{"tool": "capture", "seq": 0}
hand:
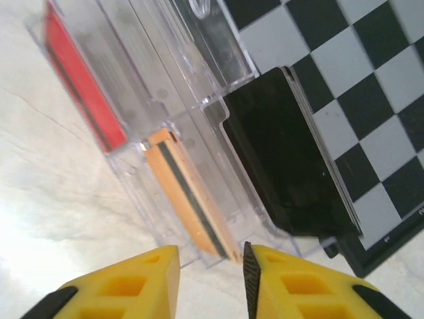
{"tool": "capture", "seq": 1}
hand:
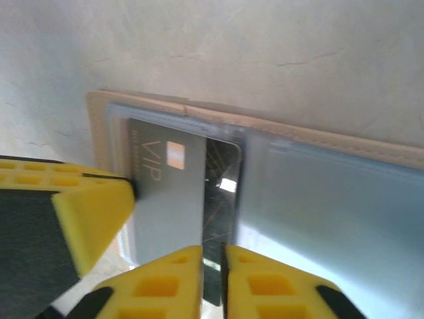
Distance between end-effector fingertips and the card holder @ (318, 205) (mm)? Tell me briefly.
Looks like 42 millimeters.
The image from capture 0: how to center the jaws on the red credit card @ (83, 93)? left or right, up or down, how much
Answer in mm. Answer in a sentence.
The move is 91 millimeters left and 34 millimeters up.
